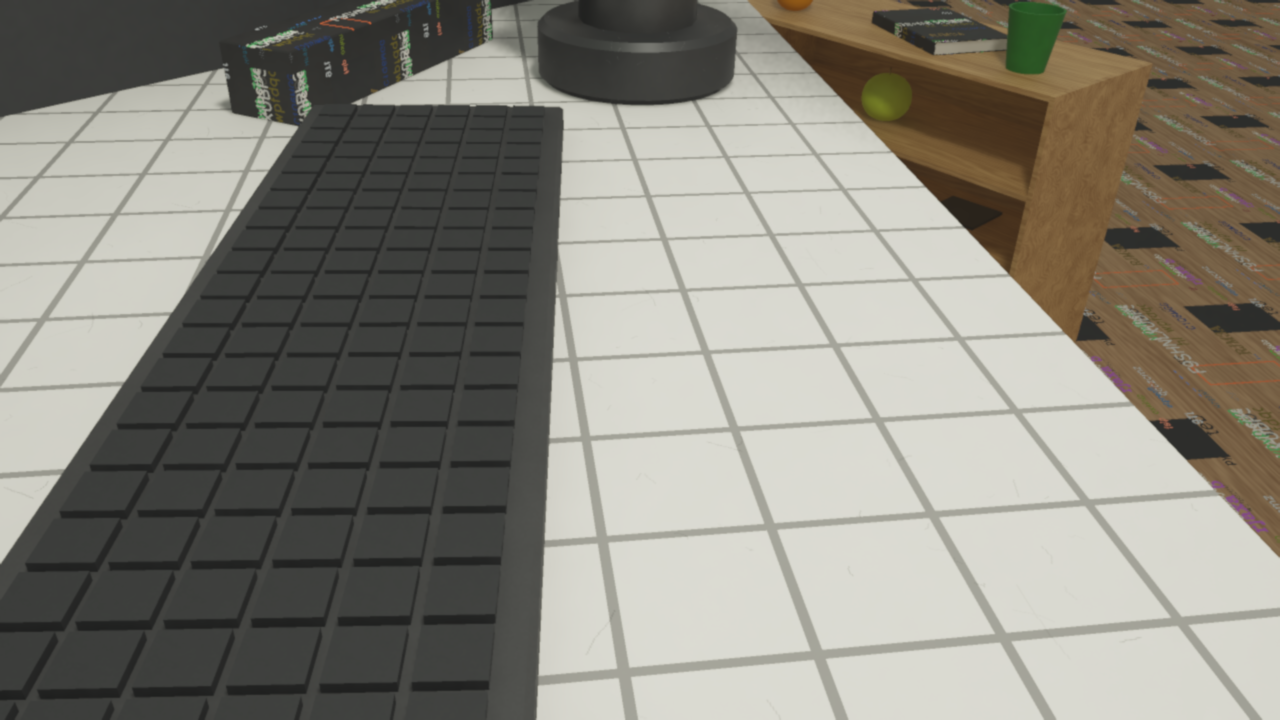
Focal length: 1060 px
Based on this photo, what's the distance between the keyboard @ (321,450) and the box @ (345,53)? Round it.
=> Approximately 35 cm
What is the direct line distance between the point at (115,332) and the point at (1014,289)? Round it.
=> Approximately 34 cm
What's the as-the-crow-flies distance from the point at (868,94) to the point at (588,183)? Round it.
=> Approximately 116 cm
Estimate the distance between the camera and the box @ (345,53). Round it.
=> Approximately 57 cm
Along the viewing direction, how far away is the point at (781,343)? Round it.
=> Approximately 38 cm
